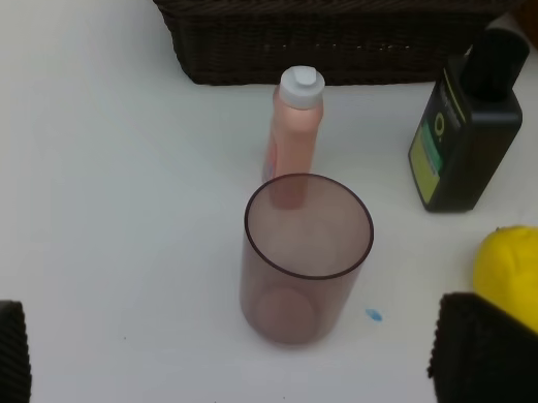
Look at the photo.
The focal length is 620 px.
Knock the lemon into the pink bottle at (298, 93): which way does the pink bottle at (298, 93) go on camera, left or right?
Answer:
left
Tap the pink bottle at (298, 93) on its right side, camera view. Does the pink bottle at (298, 93) end up closer or farther, relative to the dark green bottle at (471, 121)?
Answer:
farther
If this photo were flipped upside down, would the lemon appear above the dark green bottle at (471, 121)?
Answer:
yes
